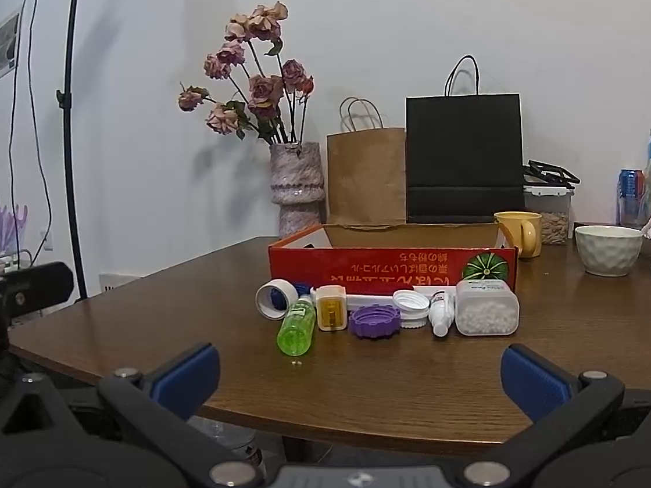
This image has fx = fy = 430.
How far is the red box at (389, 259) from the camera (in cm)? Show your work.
Actual size ≈ 32.7 cm
Endpoints: (270, 260), (516, 258)
Apparent size = sqrt((516 - 270)^2 + (260 - 258)^2) = 246 px
Distance = focal length * actual size / apparent size = 430 * 32.7 / 246 = 57.2 cm
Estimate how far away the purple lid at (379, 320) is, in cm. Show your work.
Actual size ≈ 5.4 cm
Endpoints: (349, 324), (400, 318)
Apparent size = sqrt((400 - 349)^2 + (324 - 318)^2) = 51 px
Distance = focal length * actual size / apparent size = 430 * 5.4 / 51 = 45.5 cm
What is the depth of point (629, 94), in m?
0.850
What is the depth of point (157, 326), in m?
0.482
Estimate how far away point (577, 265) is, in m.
0.691
